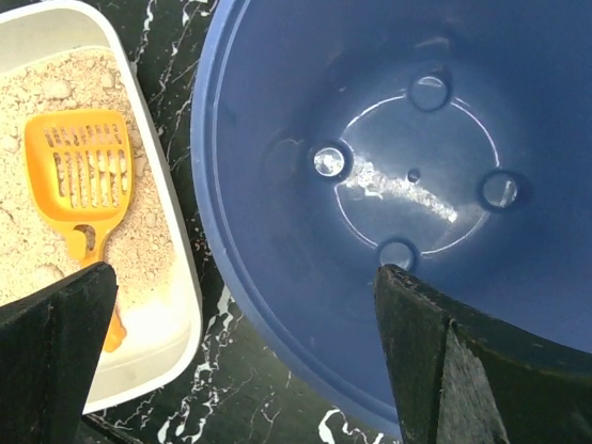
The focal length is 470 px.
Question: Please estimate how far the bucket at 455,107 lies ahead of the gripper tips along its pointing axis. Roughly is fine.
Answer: 26 cm

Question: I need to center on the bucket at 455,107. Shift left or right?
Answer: right

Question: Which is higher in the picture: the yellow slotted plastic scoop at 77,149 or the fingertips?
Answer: the yellow slotted plastic scoop at 77,149

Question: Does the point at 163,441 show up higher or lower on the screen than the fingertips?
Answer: lower

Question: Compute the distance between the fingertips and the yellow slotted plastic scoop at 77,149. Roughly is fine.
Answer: 36 cm

